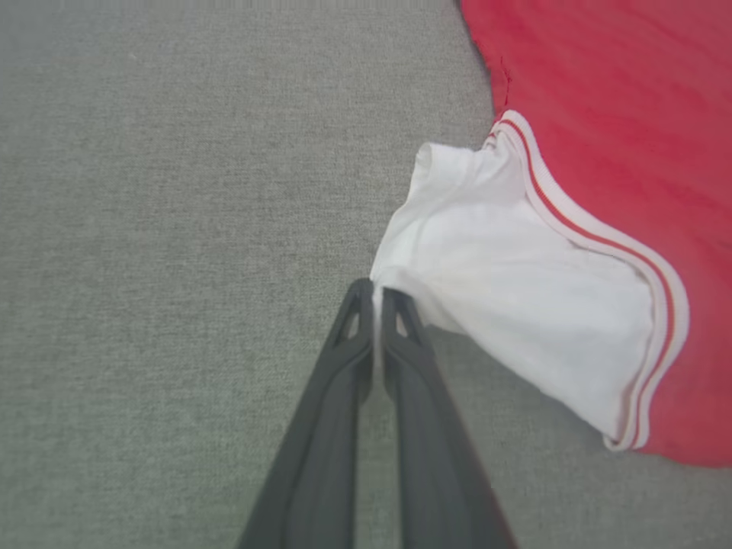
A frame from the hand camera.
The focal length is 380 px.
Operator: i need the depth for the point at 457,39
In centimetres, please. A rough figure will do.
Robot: 22 centimetres
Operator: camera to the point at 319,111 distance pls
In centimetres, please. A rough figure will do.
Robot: 19 centimetres
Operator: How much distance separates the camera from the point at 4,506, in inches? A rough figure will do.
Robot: 5 inches
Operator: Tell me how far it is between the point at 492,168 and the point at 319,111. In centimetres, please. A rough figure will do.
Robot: 9 centimetres
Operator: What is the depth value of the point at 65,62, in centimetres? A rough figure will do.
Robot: 21 centimetres
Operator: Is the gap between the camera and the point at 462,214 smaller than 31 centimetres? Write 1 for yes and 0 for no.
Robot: 1
